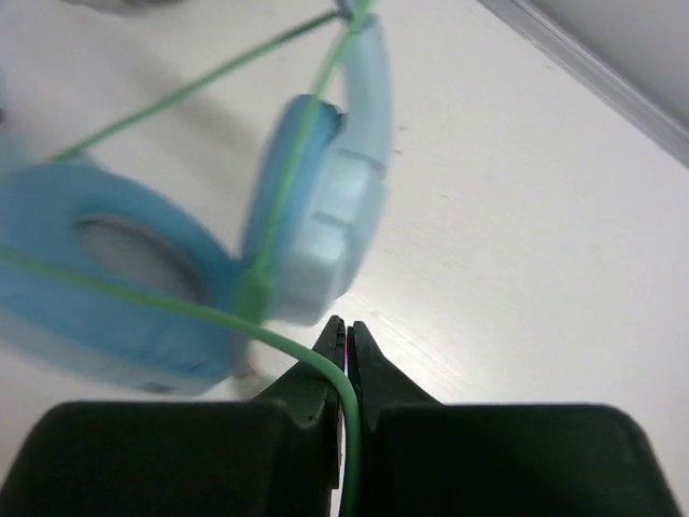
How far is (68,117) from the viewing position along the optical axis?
40.4 centimetres

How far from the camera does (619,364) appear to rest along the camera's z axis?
48.0cm

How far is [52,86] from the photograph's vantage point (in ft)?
1.323

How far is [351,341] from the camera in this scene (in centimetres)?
11.9

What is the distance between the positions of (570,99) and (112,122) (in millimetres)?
500

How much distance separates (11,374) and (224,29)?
1.277ft

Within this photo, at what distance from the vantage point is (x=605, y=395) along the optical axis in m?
0.474

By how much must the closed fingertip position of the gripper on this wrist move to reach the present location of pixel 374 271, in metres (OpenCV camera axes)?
(0.027, -0.012, 0.292)

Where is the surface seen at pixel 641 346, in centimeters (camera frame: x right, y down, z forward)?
(33.8, 9.8, 48.6)

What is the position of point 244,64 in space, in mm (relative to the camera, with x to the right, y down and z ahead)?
(-108, -203, 434)

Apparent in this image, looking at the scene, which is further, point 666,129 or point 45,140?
point 666,129

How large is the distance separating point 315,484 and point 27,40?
52.1 cm

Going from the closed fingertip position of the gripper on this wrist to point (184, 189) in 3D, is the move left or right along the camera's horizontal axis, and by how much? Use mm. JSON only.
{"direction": "left", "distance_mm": 161}

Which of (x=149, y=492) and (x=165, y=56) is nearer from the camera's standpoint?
(x=149, y=492)

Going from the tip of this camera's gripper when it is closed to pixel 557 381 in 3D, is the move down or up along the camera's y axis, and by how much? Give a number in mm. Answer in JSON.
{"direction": "down", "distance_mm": 110}

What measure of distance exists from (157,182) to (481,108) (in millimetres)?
355

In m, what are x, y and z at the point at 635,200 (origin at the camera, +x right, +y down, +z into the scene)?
(0.340, -0.072, 0.497)

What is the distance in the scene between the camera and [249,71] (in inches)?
17.09

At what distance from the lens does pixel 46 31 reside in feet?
1.330

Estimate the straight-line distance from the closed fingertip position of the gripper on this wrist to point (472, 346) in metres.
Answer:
0.339

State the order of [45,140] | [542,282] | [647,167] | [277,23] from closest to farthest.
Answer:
[45,140] < [277,23] < [542,282] < [647,167]

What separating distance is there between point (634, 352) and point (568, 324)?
0.090m

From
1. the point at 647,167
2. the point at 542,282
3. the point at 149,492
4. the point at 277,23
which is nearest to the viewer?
the point at 149,492

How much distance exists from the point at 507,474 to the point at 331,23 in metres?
0.499

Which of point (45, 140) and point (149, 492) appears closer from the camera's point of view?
point (149, 492)

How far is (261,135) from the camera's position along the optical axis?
1.417 feet

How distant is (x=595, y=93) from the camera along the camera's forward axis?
1.654 feet
